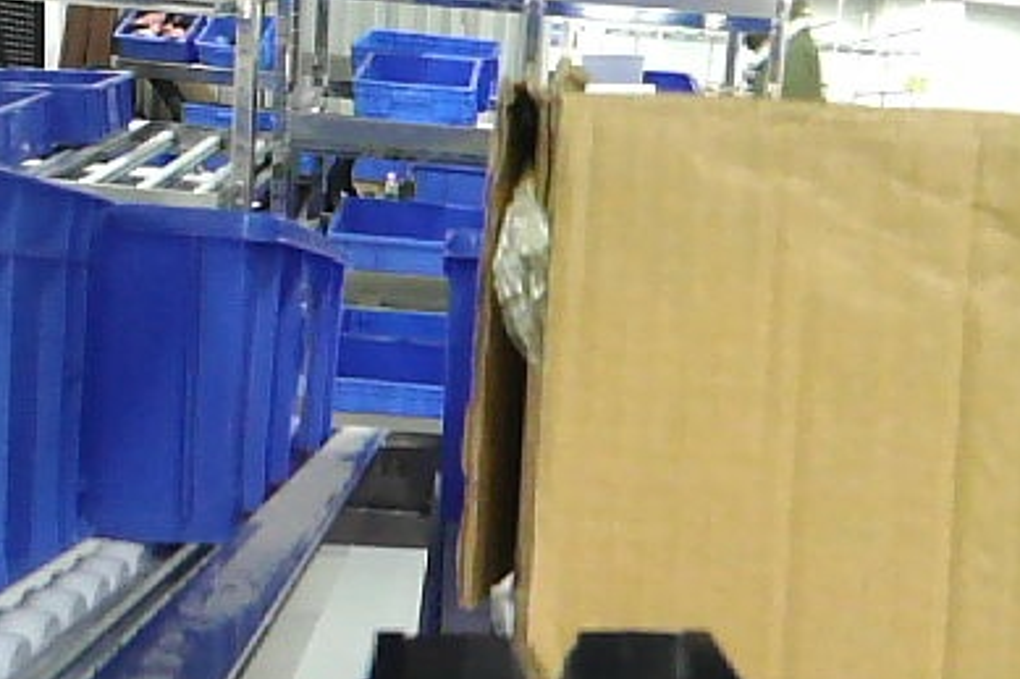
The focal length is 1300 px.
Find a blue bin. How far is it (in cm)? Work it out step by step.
Pixel: (213, 331)
Edges: (199, 542), (221, 212)
Size in the image = √((221 - 199)² + (542 - 212)²) = 331 px
Physical size ≈ 16.2 cm
Distance = focal length × physical size / size in the image = 1300 × 16.2 / 331 = 63.6 cm
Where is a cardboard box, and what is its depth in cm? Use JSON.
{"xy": [976, 415], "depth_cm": 32.5}
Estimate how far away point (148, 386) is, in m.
0.622
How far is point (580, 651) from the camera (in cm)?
10.8
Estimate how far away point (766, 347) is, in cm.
32.9
